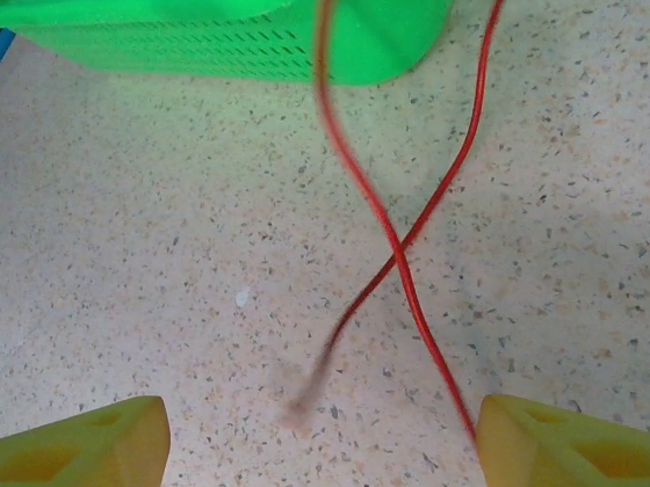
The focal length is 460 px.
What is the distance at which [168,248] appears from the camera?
10.08 inches

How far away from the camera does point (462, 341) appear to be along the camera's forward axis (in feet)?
0.544

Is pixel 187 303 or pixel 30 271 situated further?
pixel 30 271

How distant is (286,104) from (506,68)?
11.5cm

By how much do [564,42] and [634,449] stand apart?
0.173m

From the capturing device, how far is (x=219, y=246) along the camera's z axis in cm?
23.8

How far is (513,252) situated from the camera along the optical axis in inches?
6.64

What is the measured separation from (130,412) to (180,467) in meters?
0.143

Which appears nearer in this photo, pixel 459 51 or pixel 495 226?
pixel 495 226

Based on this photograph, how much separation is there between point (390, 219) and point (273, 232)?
0.061m

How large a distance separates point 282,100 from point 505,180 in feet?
0.439

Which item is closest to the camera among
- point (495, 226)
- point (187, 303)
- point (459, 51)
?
point (495, 226)

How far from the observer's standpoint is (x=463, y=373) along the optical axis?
6.36 inches

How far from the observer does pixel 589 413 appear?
0.141 m

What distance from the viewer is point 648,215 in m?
0.153

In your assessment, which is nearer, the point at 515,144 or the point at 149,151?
the point at 515,144

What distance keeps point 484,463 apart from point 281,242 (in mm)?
146

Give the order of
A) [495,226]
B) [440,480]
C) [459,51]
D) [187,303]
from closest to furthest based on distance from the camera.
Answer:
[440,480]
[495,226]
[459,51]
[187,303]

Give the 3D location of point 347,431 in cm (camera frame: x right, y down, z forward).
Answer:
(0.9, 7.2, 17.3)

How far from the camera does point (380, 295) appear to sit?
187 mm

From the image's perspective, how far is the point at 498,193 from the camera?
0.589ft

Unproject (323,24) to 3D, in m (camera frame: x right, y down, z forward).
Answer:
(-0.001, -0.080, 0.167)

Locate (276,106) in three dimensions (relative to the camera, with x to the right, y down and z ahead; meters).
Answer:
(-0.027, -0.077, 0.257)
